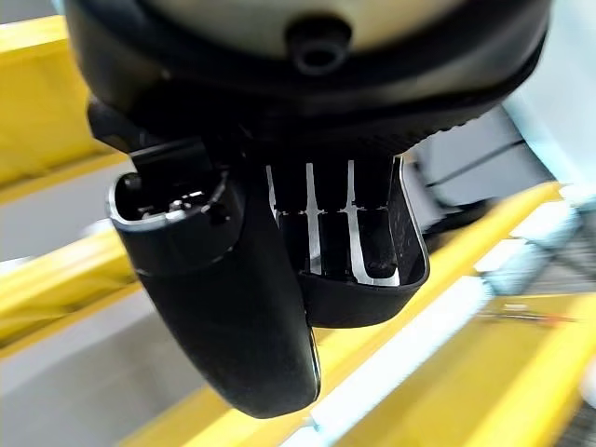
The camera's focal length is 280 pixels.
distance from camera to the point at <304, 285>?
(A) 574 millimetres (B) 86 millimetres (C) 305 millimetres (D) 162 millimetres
B
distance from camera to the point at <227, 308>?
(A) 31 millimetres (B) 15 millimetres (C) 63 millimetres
C
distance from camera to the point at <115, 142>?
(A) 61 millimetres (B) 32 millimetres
A
